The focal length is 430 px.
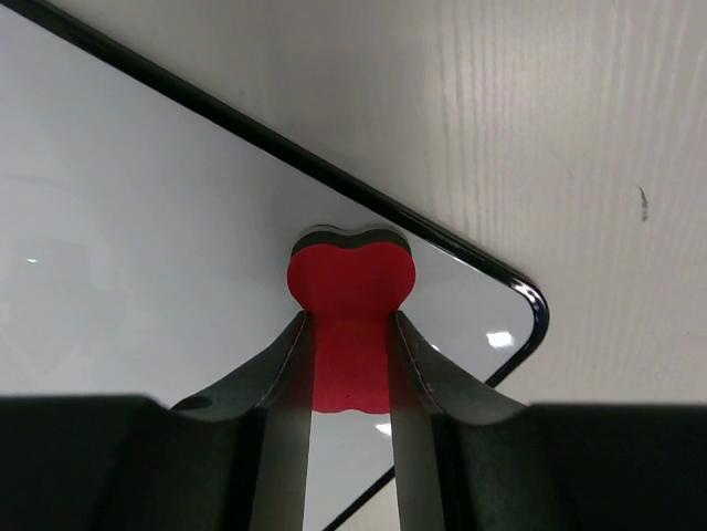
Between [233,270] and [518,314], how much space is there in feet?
0.360

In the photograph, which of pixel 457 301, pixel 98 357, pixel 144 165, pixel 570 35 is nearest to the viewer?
pixel 570 35

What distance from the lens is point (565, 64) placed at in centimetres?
12.2

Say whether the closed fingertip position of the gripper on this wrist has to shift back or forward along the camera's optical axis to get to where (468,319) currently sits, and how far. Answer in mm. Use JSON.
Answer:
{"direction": "forward", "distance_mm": 19}

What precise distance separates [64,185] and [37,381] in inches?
4.07

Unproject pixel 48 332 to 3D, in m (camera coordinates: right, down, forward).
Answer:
(-0.128, 0.025, 0.178)

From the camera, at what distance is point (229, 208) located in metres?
0.146

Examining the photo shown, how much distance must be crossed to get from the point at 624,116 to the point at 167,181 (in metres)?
0.145

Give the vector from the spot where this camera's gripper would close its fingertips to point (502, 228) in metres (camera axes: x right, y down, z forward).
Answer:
(0.053, -0.032, 0.000)

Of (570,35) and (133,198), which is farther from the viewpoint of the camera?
(133,198)

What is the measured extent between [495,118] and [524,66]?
0.016 meters

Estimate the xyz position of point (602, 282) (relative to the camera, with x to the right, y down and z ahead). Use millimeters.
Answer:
(93, 4, 160)

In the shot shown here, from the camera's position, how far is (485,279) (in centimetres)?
15.9

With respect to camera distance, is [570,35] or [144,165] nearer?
[570,35]

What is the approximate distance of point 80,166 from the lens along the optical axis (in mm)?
140

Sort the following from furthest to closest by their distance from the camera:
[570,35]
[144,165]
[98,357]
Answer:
[98,357]
[144,165]
[570,35]

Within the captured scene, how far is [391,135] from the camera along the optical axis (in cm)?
13.3

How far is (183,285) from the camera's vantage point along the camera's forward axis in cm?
16.4

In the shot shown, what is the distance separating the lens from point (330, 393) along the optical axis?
144mm

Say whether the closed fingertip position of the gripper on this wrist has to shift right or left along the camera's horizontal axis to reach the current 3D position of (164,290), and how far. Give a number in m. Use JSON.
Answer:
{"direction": "left", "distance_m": 0.072}

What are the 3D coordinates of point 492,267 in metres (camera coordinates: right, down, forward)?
(0.049, -0.002, 0.155)

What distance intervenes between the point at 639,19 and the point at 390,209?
0.085 m

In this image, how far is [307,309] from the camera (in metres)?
0.131

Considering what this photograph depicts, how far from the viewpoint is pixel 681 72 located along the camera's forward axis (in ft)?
0.403

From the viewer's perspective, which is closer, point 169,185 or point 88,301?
point 169,185

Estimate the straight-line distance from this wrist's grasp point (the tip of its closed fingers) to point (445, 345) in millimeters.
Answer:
49

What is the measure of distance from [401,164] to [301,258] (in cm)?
4.5
